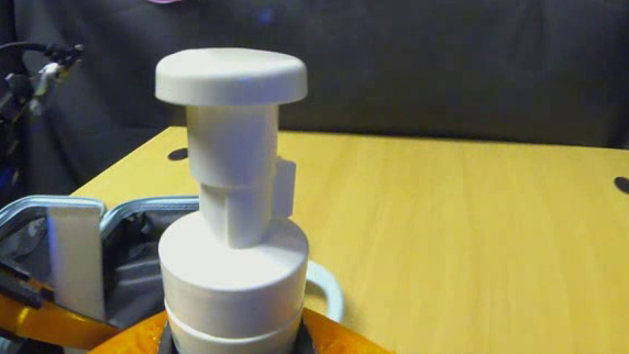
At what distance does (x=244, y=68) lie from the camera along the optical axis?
7.3 cm

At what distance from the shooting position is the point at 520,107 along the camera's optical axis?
60.3 cm

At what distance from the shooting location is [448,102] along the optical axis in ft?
2.093

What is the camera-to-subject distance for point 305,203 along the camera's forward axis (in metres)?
0.540

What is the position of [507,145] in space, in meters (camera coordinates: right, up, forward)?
(0.408, 0.066, 0.657)

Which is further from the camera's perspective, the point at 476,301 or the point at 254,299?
the point at 476,301

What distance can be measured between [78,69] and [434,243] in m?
0.930

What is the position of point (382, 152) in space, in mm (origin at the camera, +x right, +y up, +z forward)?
(131, 52, 668)

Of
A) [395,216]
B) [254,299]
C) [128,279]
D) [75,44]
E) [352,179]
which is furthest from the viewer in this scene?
[75,44]

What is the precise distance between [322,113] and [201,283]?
2.138ft

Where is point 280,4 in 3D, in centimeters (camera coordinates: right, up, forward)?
(-4.7, 35.8, 58.1)

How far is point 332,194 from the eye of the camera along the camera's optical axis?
0.558 meters

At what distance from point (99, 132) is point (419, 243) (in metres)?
0.885

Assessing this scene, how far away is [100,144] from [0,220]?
0.565 m

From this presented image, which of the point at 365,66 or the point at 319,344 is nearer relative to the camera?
the point at 319,344

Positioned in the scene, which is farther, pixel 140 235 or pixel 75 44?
pixel 75 44

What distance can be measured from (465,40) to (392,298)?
1.634 ft

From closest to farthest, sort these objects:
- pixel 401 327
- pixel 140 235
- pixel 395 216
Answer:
pixel 401 327
pixel 140 235
pixel 395 216

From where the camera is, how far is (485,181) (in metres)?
0.551

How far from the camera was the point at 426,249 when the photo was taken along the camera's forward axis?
1.420 feet

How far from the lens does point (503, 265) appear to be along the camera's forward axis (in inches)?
15.28

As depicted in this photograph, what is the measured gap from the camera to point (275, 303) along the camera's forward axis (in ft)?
0.307

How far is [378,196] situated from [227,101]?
1.605 feet
